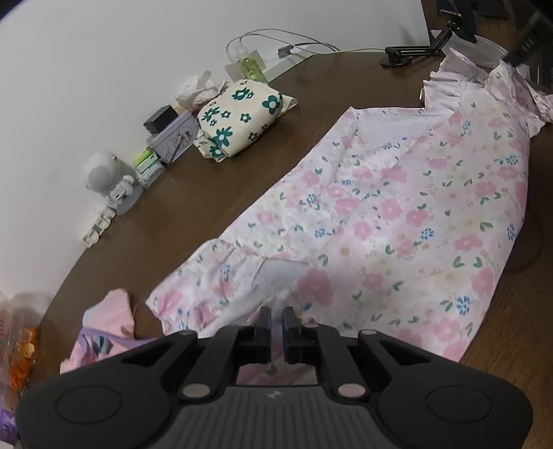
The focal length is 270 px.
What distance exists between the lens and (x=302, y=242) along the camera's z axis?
0.726 feet

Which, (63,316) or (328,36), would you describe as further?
(328,36)

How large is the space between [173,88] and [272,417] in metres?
0.599

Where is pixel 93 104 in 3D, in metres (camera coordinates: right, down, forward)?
(-0.363, -0.251, 0.403)

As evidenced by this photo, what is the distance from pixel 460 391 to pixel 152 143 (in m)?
0.547

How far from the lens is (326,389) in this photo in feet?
0.188

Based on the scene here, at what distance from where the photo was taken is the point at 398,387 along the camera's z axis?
5.4 centimetres

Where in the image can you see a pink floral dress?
(400, 221)

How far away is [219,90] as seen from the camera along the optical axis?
19.02 inches

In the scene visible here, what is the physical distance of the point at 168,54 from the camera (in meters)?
0.448

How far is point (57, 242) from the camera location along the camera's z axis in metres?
0.446

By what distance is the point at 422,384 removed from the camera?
0.175 ft

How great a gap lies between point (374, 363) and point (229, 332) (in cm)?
5.5

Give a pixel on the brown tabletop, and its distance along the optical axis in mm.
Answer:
(211, 193), 348 mm

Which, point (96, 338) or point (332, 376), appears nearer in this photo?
point (332, 376)

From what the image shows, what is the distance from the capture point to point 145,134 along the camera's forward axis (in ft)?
1.630

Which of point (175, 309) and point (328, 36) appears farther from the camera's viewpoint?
point (328, 36)

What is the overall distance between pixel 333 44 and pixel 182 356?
846mm

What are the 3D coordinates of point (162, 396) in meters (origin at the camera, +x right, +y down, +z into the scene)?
(-0.028, 0.040, 0.050)
